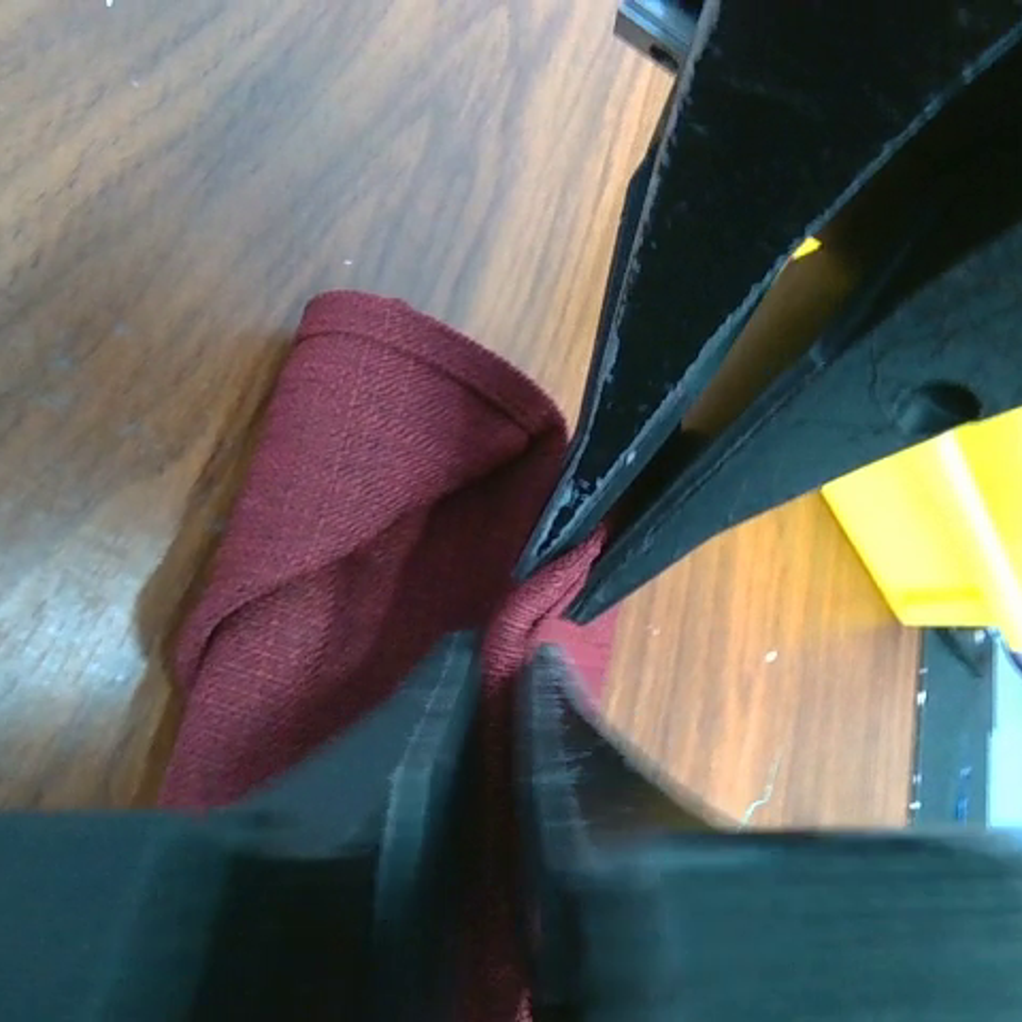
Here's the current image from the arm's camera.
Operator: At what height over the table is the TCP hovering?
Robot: The drop is 3.4 centimetres.
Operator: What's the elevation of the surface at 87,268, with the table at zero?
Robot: It's 0.0 centimetres up.
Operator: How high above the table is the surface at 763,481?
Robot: It's 9.0 centimetres up.
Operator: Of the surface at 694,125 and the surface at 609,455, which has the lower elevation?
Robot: It's the surface at 609,455.
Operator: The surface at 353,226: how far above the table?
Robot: It's 0.0 centimetres up.
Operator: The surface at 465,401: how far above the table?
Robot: It's 2.3 centimetres up.
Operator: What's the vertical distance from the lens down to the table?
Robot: The camera is at 13.8 centimetres.
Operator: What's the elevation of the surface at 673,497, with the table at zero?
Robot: It's 7.7 centimetres up.
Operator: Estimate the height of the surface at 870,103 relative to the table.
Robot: Its height is 12.0 centimetres.
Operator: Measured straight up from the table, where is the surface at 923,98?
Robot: Its height is 12.4 centimetres.
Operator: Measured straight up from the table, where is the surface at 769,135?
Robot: Its height is 11.0 centimetres.
